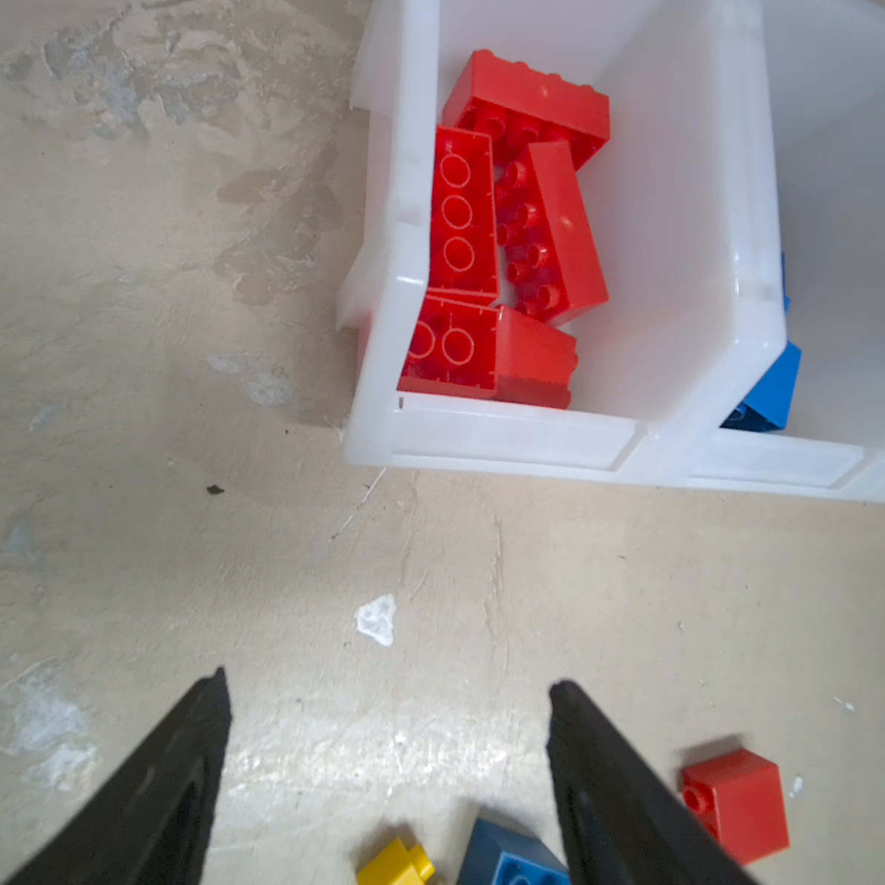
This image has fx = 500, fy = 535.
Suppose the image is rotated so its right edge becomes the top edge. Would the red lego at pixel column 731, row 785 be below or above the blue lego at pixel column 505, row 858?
above
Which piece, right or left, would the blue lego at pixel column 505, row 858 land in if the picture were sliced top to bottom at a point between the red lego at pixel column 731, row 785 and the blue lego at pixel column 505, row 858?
left
